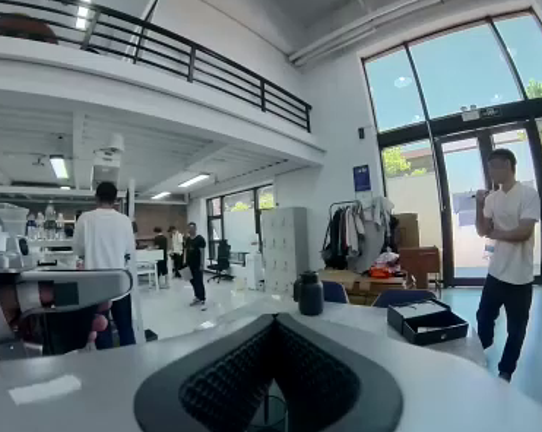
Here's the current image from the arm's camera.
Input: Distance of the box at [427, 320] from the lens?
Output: around 73.4 centimeters
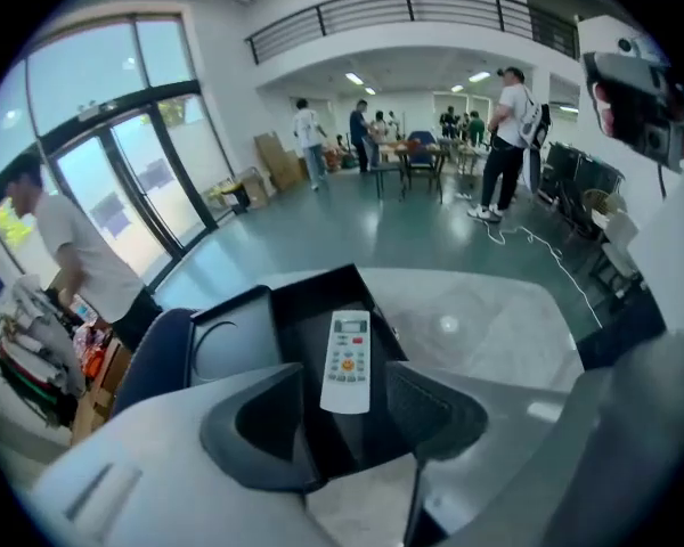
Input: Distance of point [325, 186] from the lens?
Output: around 306.1 centimeters
